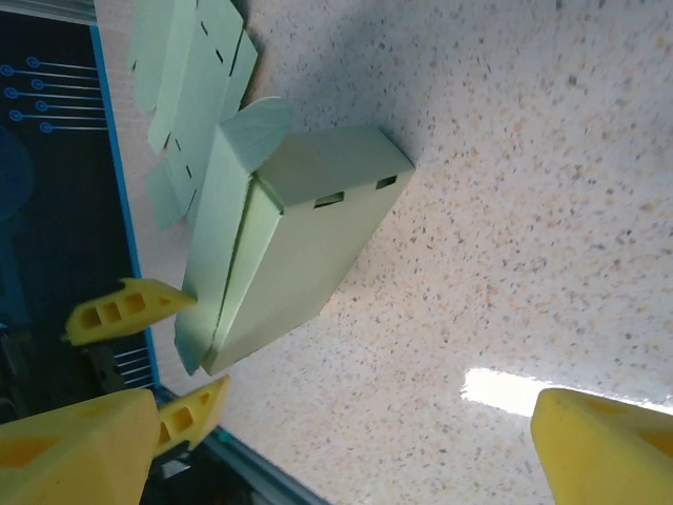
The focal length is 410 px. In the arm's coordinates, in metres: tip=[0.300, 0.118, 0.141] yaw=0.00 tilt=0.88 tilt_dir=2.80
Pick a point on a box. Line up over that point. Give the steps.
Box: pixel (306, 242)
Spot straight below the gripper: (574, 294)
Error right in the image ≈ -0.100 m
Error up in the image ≈ 0.019 m
Image right, in the arm's axes = (cos(yaw), sin(yaw)) = (cos(0.00), sin(0.00)) = (1.000, 0.000)
Image up, in the arm's axes = (-sin(yaw), cos(yaw)) = (0.000, 1.000)
Move = error right * image right + error up * image up = -0.100 * (1.000, 0.000) + 0.019 * (0.000, 1.000) = (-0.100, 0.019) m
Target = tip + move = (0.300, 0.118) + (-0.100, 0.019) = (0.200, 0.137) m
Length of the move = sqrt((-0.100)^2 + 0.019^2) = 0.102 m
Lined up already (within 0.02 m)? 0.102 >= 0.02, so no
